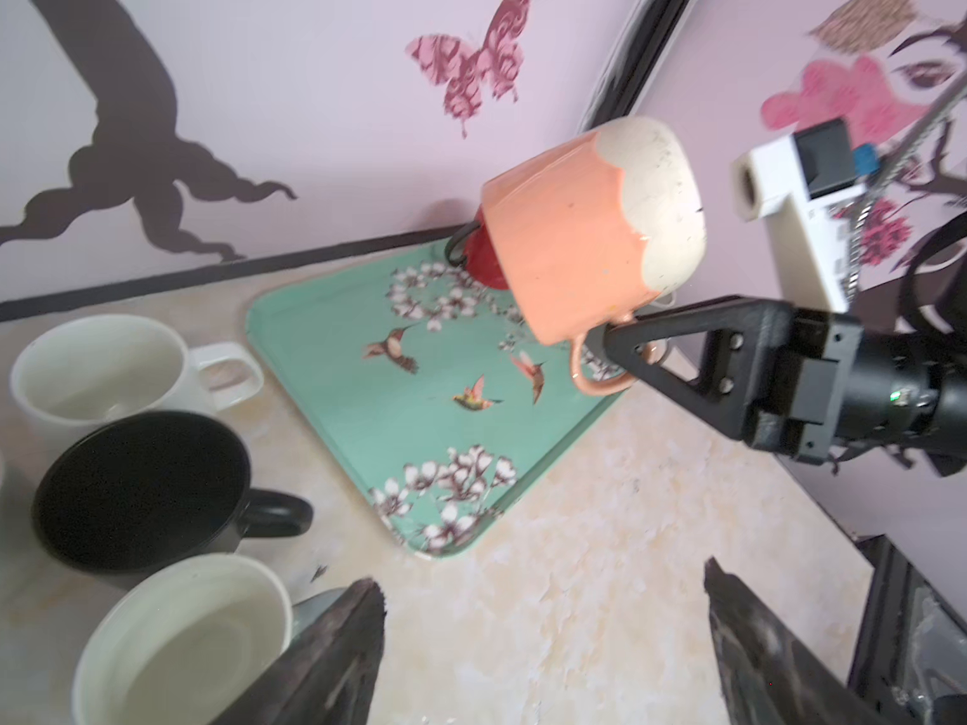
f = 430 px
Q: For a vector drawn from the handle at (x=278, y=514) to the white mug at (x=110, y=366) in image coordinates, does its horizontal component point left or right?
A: Left
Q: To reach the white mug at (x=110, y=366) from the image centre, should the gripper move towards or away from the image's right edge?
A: Away from
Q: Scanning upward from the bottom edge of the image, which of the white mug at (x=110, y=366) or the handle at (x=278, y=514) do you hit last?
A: The white mug
